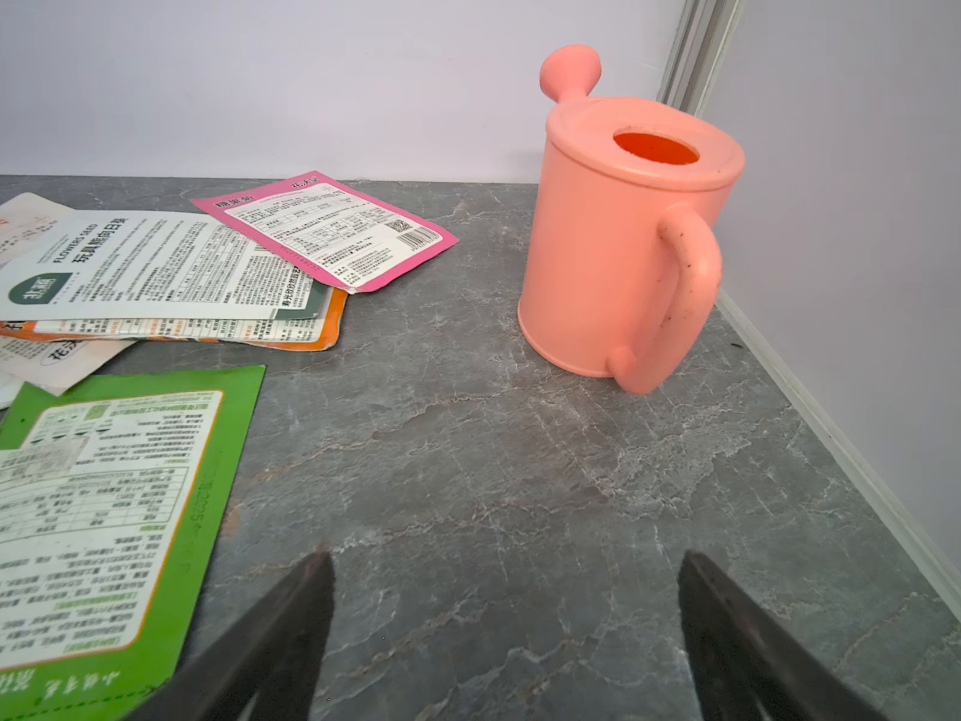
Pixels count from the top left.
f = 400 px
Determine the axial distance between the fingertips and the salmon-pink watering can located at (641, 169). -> ~0.121 m
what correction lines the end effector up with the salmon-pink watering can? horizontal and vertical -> 0.057 m to the right, 0.076 m up
